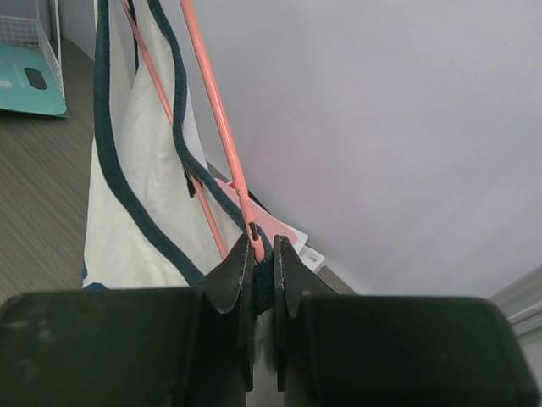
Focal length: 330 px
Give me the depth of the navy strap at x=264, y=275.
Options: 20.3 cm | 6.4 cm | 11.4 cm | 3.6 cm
11.4 cm
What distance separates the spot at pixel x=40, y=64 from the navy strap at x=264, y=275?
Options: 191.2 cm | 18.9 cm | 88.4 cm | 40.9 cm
88.4 cm
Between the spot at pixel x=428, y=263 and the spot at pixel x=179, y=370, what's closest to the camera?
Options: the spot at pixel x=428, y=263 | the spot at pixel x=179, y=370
the spot at pixel x=179, y=370
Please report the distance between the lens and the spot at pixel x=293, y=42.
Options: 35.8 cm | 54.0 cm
54.0 cm
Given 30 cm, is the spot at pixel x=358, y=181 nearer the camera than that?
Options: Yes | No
No
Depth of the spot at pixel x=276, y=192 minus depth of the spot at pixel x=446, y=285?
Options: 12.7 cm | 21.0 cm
12.7 cm
